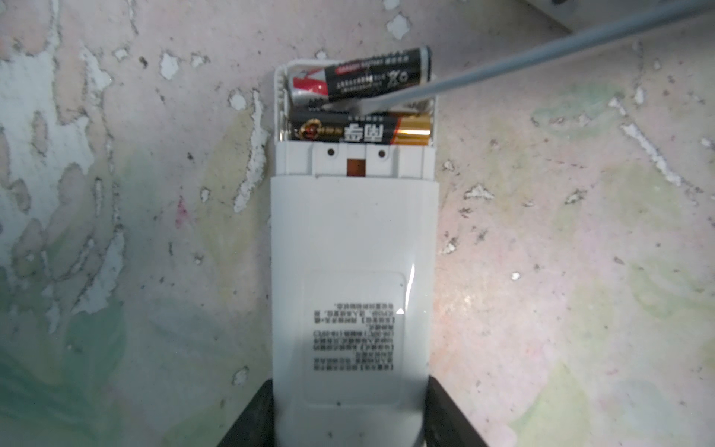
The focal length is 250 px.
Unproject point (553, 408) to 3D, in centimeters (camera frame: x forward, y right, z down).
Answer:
(10.2, 8.4, 6.2)

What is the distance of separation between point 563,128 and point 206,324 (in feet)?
0.490

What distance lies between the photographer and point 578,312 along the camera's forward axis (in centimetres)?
9.9

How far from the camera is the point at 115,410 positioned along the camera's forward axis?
96mm

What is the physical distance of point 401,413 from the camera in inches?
3.13

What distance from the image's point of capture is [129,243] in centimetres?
9.1

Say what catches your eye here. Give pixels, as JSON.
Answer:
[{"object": "white remote control", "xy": [350, 239]}]

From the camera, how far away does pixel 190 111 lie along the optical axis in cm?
8.8

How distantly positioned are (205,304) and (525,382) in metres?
0.128

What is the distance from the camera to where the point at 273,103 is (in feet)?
0.290

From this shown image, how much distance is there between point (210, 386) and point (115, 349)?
38 millimetres

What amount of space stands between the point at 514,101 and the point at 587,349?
0.095 m

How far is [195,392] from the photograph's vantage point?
9.6cm

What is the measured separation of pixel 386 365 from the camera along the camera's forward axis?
0.078 metres

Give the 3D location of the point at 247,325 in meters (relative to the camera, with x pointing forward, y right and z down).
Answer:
(0.095, -0.038, 0.028)

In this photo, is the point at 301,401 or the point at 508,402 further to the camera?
the point at 508,402
